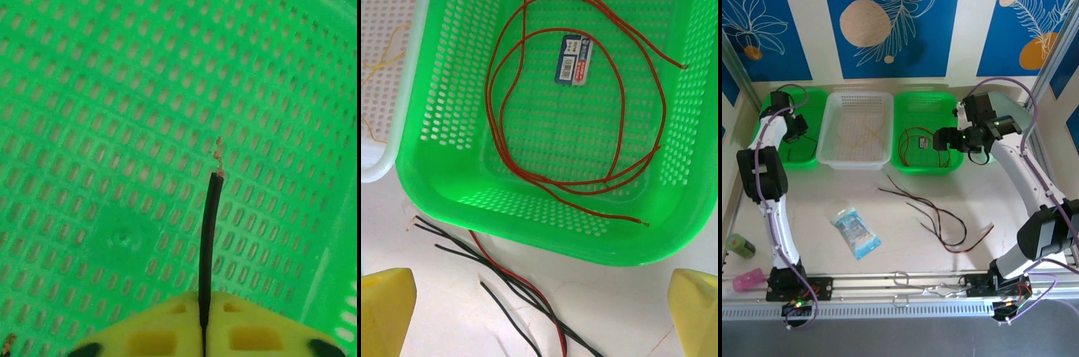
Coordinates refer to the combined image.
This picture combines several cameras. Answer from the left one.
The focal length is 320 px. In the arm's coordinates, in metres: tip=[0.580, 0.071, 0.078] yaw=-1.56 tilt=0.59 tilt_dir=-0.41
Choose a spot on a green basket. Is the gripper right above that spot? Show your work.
Green basket: at (63, 119)
Going straight down, the gripper lands at: (205, 308)
Gap right in the image: about -0.047 m
Gap up in the image: about 0.068 m
Image right, in the arm's axes = (cos(yaw), sin(yaw)) = (cos(-1.56), sin(-1.56)) = (0.011, -1.000)
Image up, in the arm's axes = (-sin(yaw), cos(yaw)) = (1.000, 0.011)
Move = gap right * image right + gap up * image up = -0.047 * (0.011, -1.000) + 0.068 * (1.000, 0.011) = (0.067, 0.048) m
Target = tip + move = (0.580, 0.071) + (0.067, 0.048) = (0.647, 0.119) m
Distance to move = sqrt(0.067^2 + 0.048^2) = 0.082 m
Lined up (within 0.02 m)? 0.082 >= 0.02, so no
